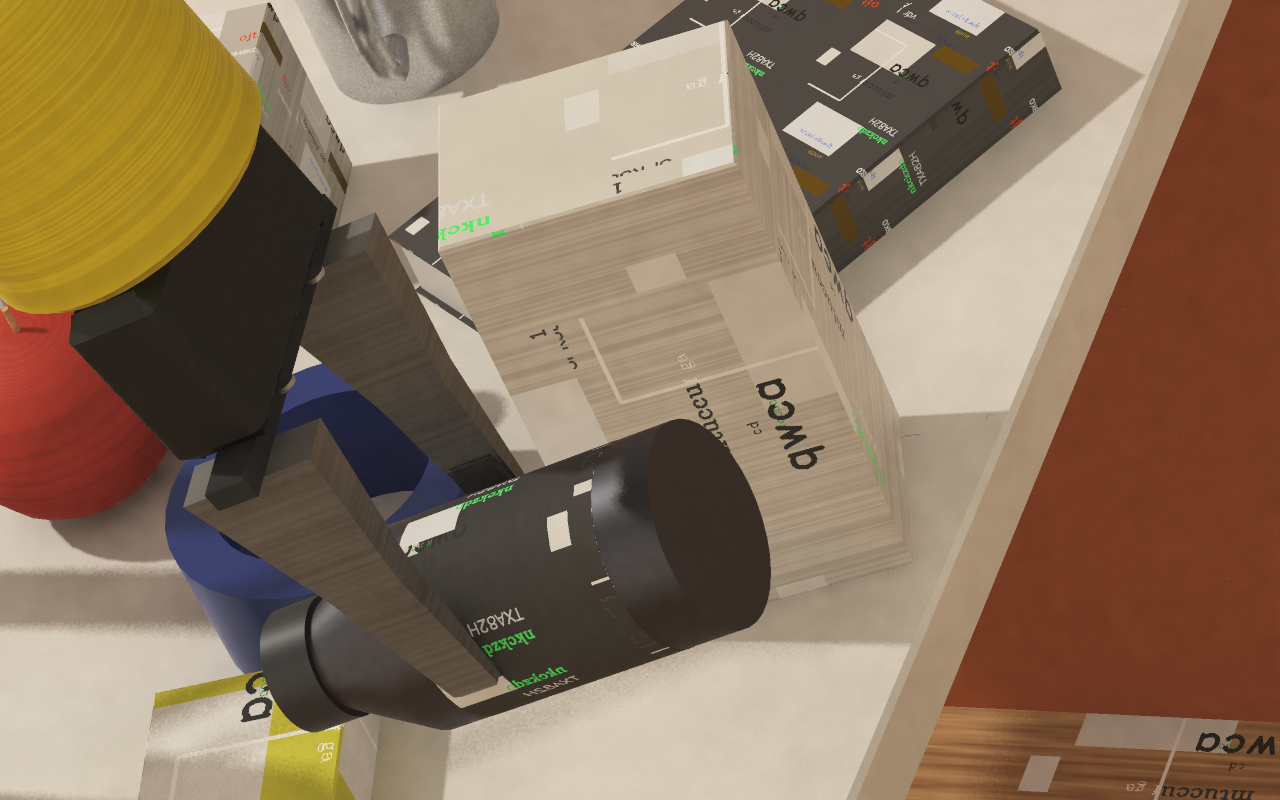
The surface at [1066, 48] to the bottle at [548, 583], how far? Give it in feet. 2.2 ft
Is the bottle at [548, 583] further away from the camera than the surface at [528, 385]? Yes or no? No
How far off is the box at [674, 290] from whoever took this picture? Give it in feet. 5.1 ft
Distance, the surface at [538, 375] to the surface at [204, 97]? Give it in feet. 1.6 ft
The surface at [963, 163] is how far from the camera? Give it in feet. 5.7 ft
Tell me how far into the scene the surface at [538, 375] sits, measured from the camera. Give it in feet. 5.1 ft
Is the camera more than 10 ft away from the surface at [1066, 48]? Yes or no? No
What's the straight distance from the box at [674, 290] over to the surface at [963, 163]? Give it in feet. 0.8 ft
